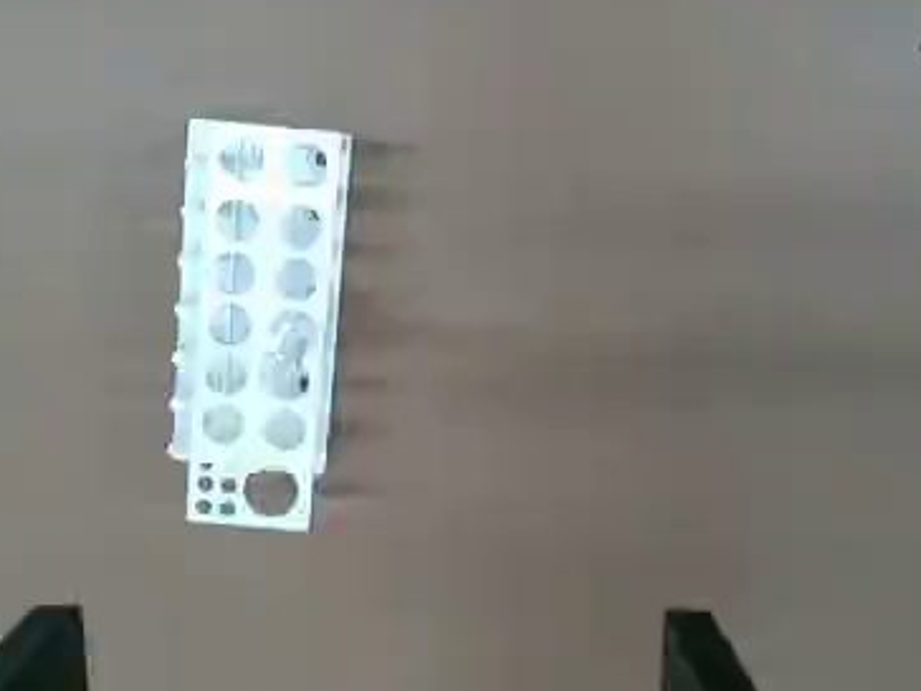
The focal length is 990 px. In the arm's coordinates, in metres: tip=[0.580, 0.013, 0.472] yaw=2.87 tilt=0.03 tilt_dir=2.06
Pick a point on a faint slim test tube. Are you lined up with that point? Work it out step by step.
Faint slim test tube: at (284, 353)
Spot straight below the gripper: (414, 272)
Error right in the image ≈ -0.069 m
Error up in the image ≈ -0.032 m
Image right, in the arm's axes = (cos(yaw), sin(yaw)) = (cos(2.87), sin(2.87)) = (-0.963, 0.268)
Image up, in the arm's axes = (-sin(yaw), cos(yaw)) = (-0.268, -0.963)
Move = error right × image right + error up × image up = -0.069 × (-0.963, 0.268) + (-0.032) × (-0.268, -0.963) = (0.075, 0.012) m
Target = tip + move = (0.580, 0.013) + (0.075, 0.012) = (0.655, 0.025) m
Distance to move = √(0.075² + 0.012²) = 0.076 m
Lined up (within 0.02 m)? 0.076 ≥ 0.02, so no
